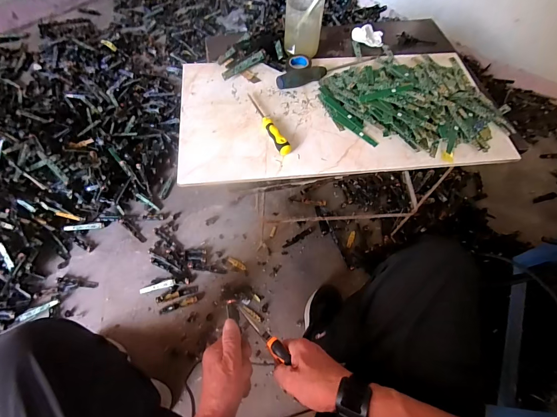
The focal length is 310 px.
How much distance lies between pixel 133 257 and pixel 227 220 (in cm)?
28.2

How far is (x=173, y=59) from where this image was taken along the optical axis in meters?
1.214

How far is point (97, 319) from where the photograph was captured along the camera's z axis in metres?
0.770

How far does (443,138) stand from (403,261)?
0.236 metres

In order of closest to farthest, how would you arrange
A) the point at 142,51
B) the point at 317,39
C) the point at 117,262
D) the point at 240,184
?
the point at 240,184 → the point at 317,39 → the point at 117,262 → the point at 142,51

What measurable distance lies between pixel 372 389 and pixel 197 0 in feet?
5.239

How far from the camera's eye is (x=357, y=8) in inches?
51.05

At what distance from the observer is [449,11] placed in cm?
111.2

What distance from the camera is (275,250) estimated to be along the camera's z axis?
895mm

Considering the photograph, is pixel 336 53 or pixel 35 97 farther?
pixel 35 97

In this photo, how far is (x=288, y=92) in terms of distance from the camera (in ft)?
1.916

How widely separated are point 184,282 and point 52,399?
1.700ft

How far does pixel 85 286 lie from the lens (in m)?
0.813

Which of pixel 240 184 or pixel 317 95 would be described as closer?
pixel 240 184

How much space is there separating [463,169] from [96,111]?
1.234m

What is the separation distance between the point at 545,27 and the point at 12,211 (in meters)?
1.676

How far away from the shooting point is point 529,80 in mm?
1085

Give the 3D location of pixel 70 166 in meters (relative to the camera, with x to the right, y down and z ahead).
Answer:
(-0.585, -0.119, 0.860)

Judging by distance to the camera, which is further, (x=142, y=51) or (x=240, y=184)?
(x=142, y=51)

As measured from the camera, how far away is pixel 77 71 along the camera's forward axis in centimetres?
113.2

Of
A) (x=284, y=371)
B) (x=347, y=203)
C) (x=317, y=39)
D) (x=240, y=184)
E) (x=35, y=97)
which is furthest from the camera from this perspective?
(x=35, y=97)

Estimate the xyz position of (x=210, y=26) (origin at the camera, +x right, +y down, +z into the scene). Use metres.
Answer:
(-0.289, -0.770, 1.296)

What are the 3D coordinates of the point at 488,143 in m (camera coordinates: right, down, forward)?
(0.368, -0.114, 0.538)
